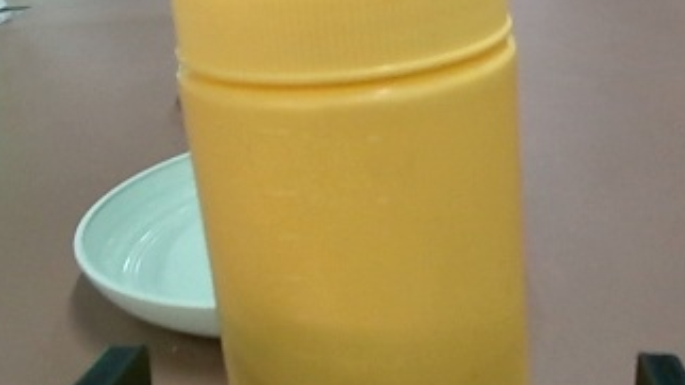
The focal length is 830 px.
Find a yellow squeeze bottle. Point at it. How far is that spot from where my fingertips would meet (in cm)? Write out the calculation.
Where the fingertips would meet: pixel (401, 371), depth ≈ 16.4 cm
Yellow squeeze bottle: pixel (349, 56), depth ≈ 12.7 cm
Forward = object depth − fingertip depth = 12.7 − 16.4 = -3.7 cm
Right of the fingertips ≈ -0.6 cm
Down from the fingertips ≈ -6.2 cm
Distance = √(forward² + right² + down²) = √((-3.7)² + (-0.6)² + (-6.2)²) = 7.2 cm
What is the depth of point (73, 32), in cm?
92.6
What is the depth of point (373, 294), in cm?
13.8
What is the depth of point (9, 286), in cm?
36.9
